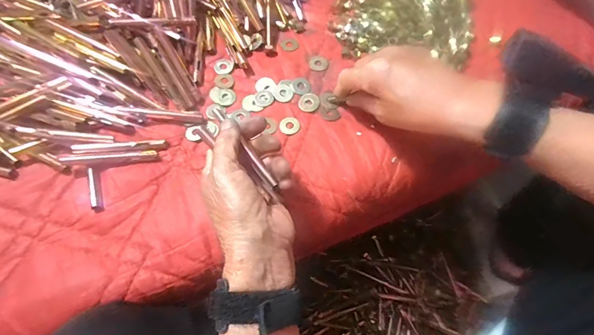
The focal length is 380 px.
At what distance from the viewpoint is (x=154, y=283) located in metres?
0.34

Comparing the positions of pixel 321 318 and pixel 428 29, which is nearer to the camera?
pixel 428 29

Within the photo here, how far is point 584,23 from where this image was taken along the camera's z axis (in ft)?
1.53

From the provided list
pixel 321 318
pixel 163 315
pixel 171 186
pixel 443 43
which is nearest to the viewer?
pixel 163 315

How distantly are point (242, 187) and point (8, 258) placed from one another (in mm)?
242

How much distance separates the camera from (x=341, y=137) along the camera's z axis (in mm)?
408

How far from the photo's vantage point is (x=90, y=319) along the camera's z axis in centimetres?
30.4

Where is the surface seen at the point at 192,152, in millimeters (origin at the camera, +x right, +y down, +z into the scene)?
(-110, -15, 403)

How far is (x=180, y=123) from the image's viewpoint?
416 mm

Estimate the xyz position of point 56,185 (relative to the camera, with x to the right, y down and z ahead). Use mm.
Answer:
(-243, 18, 387)

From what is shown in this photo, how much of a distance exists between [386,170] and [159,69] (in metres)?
0.27

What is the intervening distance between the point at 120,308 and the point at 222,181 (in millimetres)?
151

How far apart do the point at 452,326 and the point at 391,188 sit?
0.44m

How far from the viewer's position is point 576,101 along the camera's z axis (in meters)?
0.29

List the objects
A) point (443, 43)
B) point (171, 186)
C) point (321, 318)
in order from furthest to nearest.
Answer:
point (321, 318) > point (443, 43) > point (171, 186)

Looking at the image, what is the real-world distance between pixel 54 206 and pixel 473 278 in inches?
28.40

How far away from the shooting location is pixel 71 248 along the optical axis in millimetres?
359

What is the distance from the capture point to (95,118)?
40.3 centimetres

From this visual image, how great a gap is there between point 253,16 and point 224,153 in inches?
8.94

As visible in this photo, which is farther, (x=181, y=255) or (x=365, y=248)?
(x=365, y=248)

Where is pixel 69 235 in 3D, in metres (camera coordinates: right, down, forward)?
(-0.217, 0.064, 0.365)

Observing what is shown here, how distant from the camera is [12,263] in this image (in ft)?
1.15

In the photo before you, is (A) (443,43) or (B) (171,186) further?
(A) (443,43)
